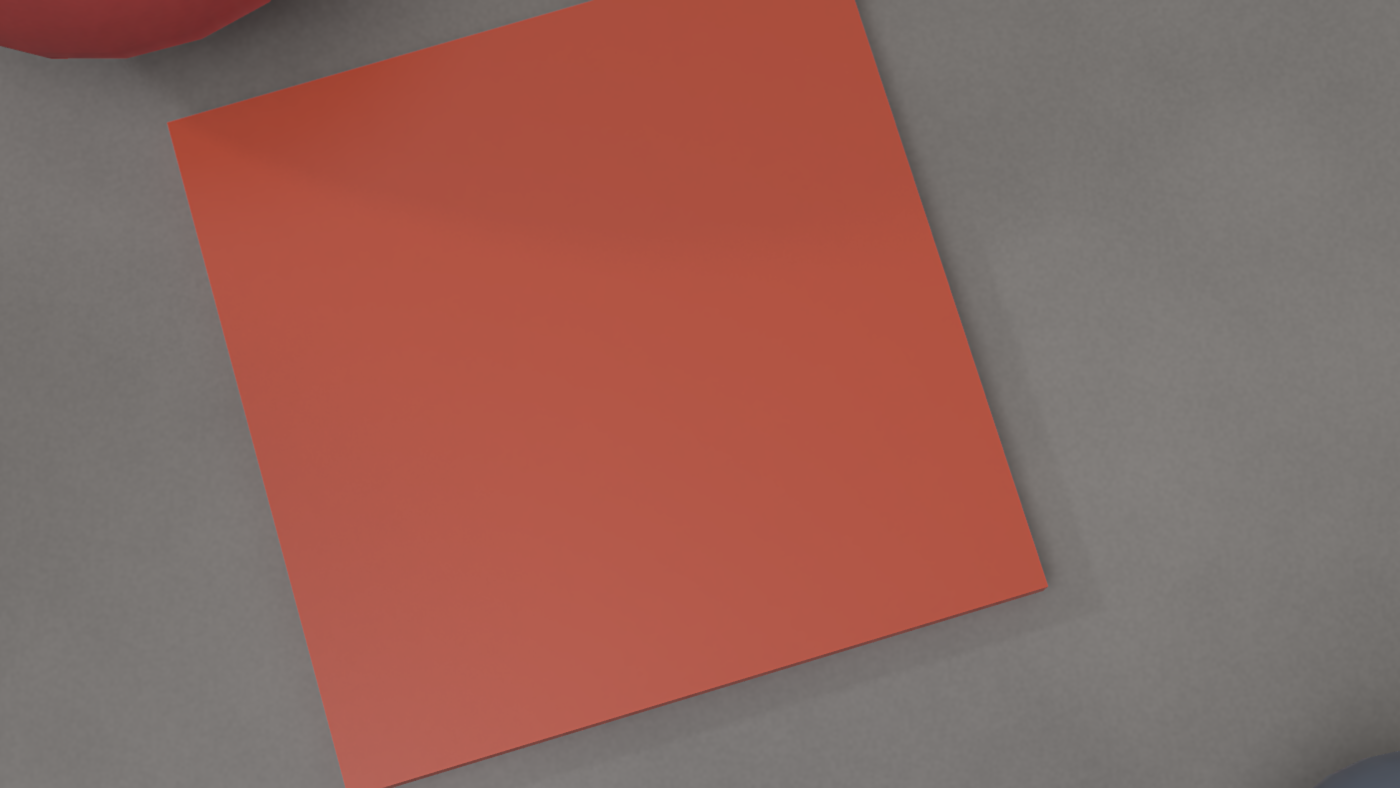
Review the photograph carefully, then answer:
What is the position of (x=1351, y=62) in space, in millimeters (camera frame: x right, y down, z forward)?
(83, -42, 310)

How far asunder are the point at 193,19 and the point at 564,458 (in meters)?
0.068

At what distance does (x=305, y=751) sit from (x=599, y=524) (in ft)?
0.147

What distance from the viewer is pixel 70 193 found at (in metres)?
0.308

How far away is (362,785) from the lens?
0.947 feet

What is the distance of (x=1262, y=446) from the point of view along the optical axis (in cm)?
30.1

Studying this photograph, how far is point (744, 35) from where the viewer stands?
12.07 inches

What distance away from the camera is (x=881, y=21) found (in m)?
0.312

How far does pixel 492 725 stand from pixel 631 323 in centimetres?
5.2

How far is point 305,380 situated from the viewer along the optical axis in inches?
11.75

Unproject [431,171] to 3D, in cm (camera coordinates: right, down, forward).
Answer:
(-3.3, -2.8, 30.3)

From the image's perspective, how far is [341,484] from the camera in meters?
0.296

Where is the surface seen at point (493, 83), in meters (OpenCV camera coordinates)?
(-0.026, -0.039, 0.306)

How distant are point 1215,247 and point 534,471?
0.294 feet

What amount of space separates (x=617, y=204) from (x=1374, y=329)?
3.75 inches

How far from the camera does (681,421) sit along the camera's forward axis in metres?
0.297

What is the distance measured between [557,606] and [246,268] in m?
0.057

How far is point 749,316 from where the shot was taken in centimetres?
30.0
